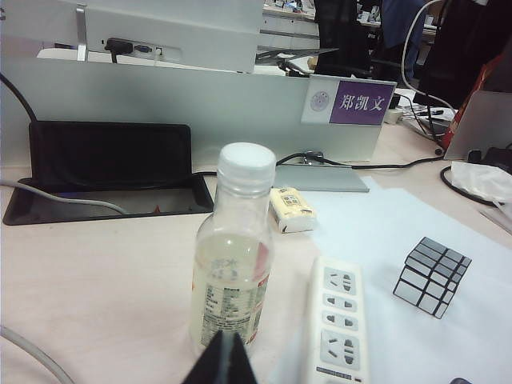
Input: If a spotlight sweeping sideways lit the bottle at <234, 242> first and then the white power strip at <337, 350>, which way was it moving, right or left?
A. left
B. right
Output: B
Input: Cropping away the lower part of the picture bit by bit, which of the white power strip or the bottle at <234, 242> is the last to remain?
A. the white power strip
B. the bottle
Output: B
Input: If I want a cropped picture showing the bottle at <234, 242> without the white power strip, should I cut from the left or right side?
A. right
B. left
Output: A
